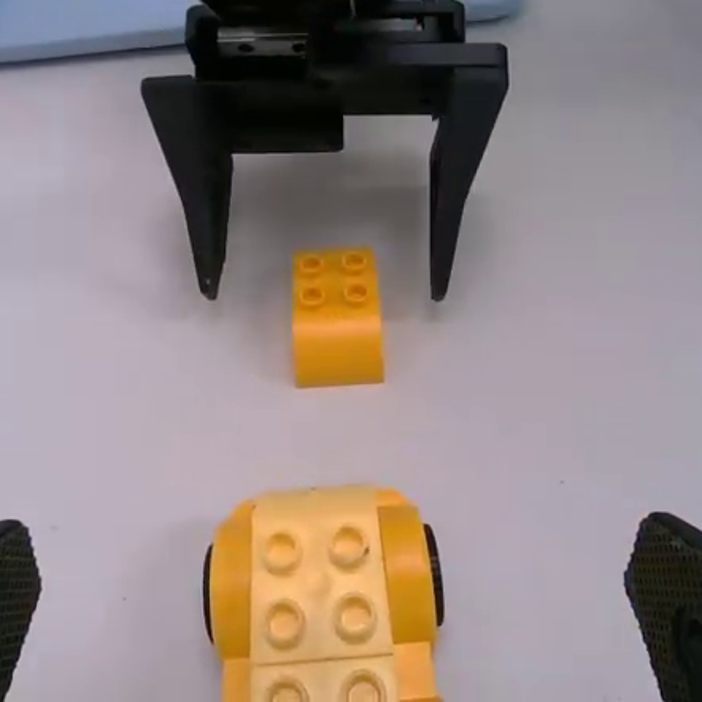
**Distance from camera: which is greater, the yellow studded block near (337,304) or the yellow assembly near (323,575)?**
the yellow studded block

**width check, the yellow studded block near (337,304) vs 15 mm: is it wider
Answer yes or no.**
yes

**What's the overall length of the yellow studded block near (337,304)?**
51 mm

